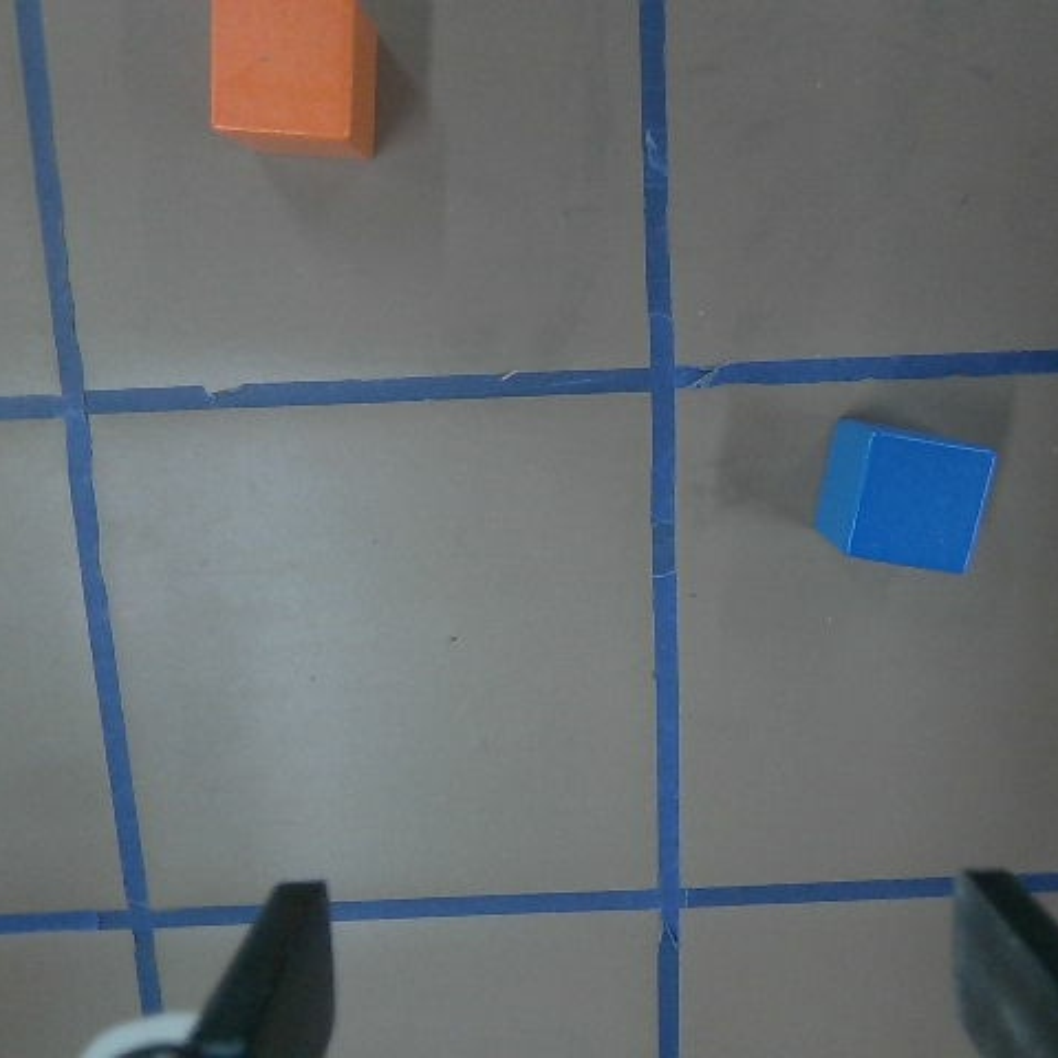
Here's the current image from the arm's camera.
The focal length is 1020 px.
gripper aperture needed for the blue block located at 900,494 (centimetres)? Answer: 6.4
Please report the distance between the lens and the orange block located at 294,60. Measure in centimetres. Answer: 35.5
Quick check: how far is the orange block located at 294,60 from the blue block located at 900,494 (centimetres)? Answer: 26.9
